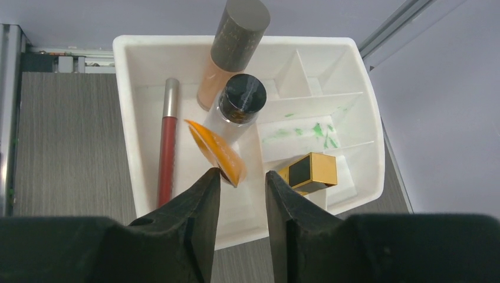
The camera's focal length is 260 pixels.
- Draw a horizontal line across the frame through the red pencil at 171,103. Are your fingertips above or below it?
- below
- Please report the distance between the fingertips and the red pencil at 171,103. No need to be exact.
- 5 in
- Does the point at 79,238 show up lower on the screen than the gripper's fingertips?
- yes
